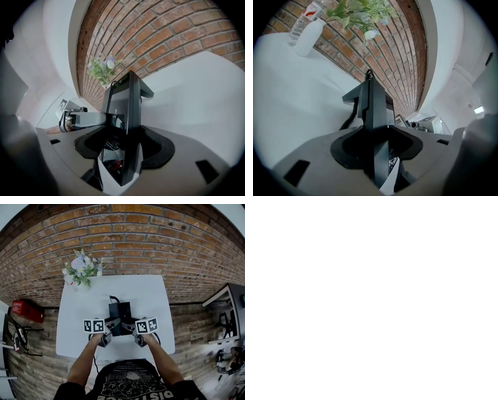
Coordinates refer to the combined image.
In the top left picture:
Do you think the phone located at 127,103 or the point at 142,53 is closer to the camera?
Options: the point at 142,53 | the phone located at 127,103
=> the phone located at 127,103
how far is the phone located at 127,103 from the point at 99,56 in real life
Options: 0.28 meters | 0.55 meters
=> 0.55 meters
The point at 117,121 and the point at 130,66: how much farther off is the second one?
Options: 0.17 meters | 0.85 meters | 0.49 meters | 0.29 meters
=> 0.29 meters
Find the distance between the point at 116,88 and the camera.
Options: 0.12 meters | 0.07 meters
=> 0.12 meters
